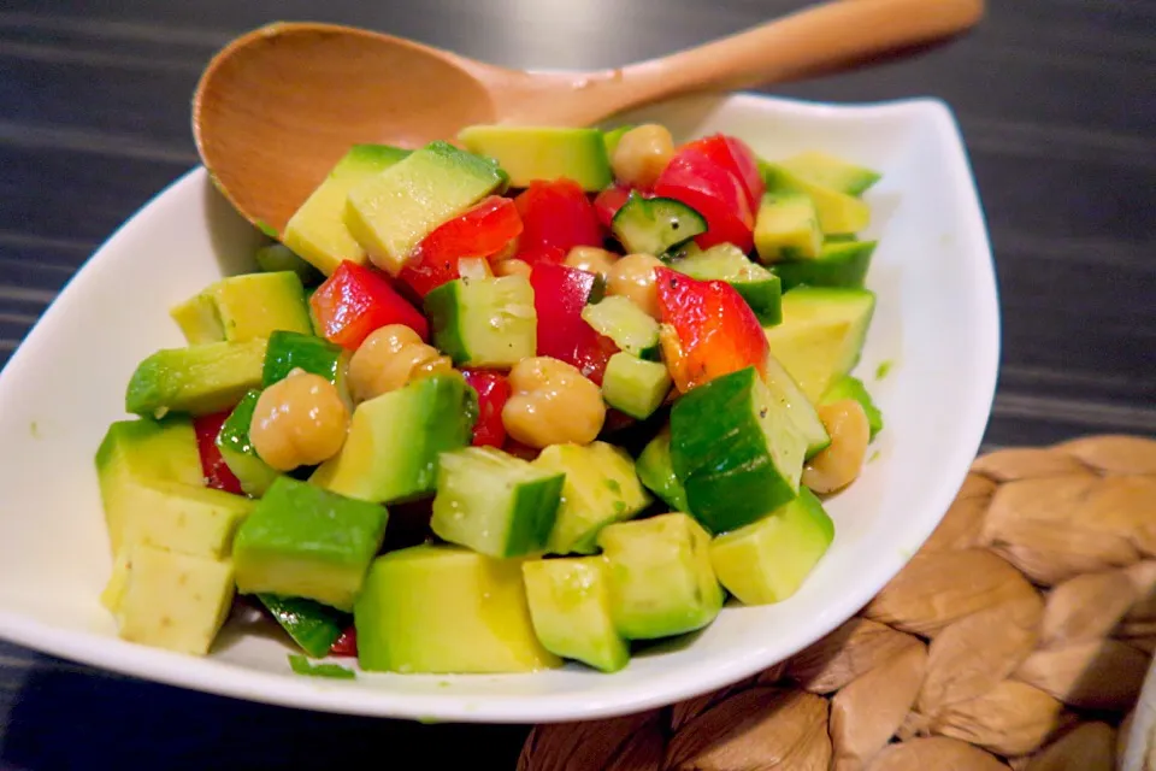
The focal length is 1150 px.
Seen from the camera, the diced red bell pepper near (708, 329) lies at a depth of 16 centimetres.
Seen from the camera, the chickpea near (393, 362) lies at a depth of 16 centimetres.
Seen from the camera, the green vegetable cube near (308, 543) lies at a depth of 14 centimetres.
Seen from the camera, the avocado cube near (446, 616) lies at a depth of 14 centimetres.
